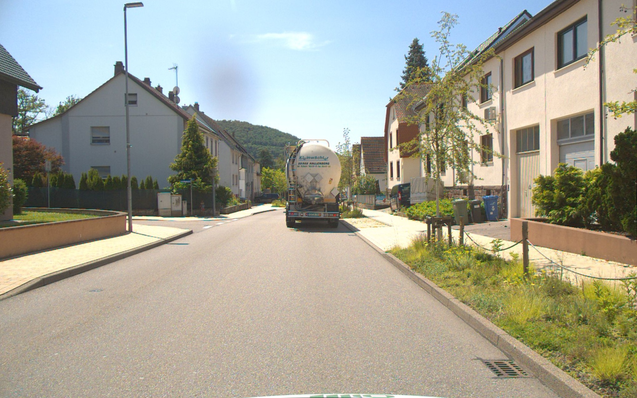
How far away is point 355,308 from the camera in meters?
7.40

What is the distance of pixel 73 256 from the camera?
40.9 ft

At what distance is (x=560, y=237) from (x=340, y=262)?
531 cm

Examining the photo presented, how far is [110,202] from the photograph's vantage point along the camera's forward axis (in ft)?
111

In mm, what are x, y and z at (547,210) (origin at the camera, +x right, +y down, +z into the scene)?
(5997, 383, 14369)

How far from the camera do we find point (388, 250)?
14.4 metres

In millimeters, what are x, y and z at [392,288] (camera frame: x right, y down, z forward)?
(1175, 1494, 9089)

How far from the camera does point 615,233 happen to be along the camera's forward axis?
457 inches

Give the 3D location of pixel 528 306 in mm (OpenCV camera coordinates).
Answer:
(2357, 1211, 6162)

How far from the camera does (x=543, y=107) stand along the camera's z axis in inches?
792

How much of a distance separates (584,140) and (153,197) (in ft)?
85.5

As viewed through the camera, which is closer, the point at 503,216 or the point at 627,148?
the point at 627,148

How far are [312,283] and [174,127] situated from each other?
3500 centimetres

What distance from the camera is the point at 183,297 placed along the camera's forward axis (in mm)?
8265

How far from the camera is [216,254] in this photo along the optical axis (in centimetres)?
1429

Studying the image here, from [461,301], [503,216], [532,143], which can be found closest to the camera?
[461,301]

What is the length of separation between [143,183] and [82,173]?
1027 cm

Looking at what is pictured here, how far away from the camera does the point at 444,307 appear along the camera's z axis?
7552 millimetres

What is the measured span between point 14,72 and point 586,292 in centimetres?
1910

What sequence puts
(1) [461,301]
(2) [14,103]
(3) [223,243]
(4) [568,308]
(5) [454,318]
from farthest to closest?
(2) [14,103]
(3) [223,243]
(1) [461,301]
(5) [454,318]
(4) [568,308]

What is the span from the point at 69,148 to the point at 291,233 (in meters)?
27.6

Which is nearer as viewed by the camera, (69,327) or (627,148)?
(69,327)

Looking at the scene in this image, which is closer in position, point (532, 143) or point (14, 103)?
point (14, 103)
